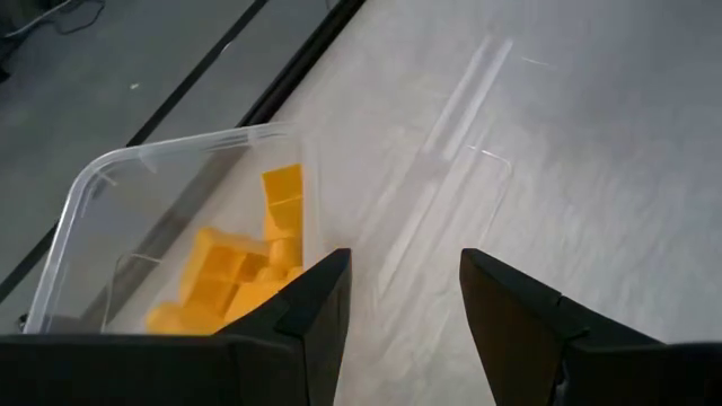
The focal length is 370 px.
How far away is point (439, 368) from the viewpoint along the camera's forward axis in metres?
0.31

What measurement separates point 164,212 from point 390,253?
25.7 centimetres

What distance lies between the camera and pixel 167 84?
179.4 centimetres

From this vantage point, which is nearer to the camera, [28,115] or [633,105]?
[633,105]

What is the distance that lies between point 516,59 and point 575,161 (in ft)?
0.50

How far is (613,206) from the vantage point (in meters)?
0.34

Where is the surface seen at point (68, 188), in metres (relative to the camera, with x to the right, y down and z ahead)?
(-1.316, -0.080, 1.605)

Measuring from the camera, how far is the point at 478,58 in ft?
1.48

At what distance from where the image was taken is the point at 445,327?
325 millimetres

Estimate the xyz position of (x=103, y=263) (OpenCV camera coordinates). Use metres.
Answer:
(-0.250, 0.054, 0.346)

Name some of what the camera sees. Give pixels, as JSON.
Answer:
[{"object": "clear bin", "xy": [107, 182]}]

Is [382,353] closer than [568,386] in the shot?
No

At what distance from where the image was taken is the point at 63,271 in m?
0.29

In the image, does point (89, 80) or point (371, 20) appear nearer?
point (371, 20)

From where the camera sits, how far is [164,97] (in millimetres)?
1757

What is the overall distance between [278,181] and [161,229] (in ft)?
0.73

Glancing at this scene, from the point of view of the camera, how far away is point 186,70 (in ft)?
5.95

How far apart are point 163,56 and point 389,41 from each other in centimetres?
186.2
